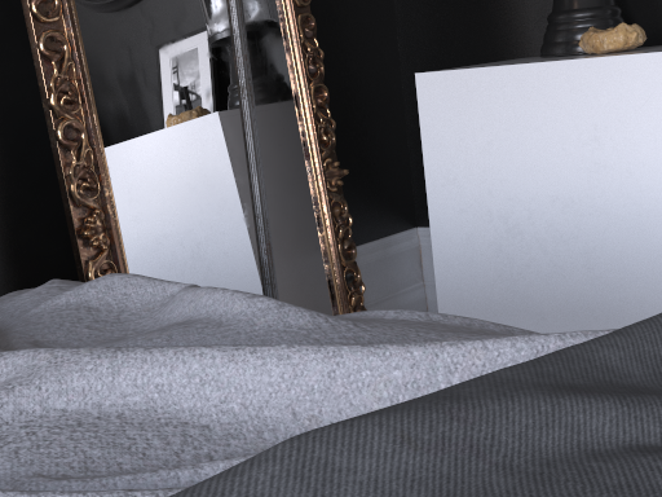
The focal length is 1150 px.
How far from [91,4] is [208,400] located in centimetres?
205

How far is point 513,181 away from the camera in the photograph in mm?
2986

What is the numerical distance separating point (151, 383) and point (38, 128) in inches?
79.3

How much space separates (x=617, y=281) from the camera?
285 centimetres

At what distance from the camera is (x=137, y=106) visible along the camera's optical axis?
9.50 ft

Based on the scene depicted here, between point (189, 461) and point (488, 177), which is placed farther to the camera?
point (488, 177)

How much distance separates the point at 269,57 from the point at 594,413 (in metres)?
2.66

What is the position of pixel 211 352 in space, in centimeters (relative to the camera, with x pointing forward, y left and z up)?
(96, 10, -9)

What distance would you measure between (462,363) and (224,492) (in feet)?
1.21

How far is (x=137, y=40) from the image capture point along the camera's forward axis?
9.54 feet

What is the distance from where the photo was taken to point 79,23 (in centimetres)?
278

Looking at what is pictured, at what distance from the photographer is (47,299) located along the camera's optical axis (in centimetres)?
150

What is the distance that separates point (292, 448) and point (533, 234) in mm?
2396

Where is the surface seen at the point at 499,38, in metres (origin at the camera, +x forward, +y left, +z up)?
(3.68, -0.54, 0.68)

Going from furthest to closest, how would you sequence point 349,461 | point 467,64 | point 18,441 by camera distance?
point 467,64 > point 18,441 > point 349,461

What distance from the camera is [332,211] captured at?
341 centimetres

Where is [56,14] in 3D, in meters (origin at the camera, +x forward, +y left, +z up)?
(2.70, 0.64, 0.55)

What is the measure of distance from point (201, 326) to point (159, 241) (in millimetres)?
1728

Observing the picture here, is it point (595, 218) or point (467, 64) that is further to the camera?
point (467, 64)

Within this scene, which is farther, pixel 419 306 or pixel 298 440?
pixel 419 306

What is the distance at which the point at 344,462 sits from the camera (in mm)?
646

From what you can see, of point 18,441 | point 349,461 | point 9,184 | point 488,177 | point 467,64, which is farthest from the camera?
point 467,64

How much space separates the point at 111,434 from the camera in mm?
895
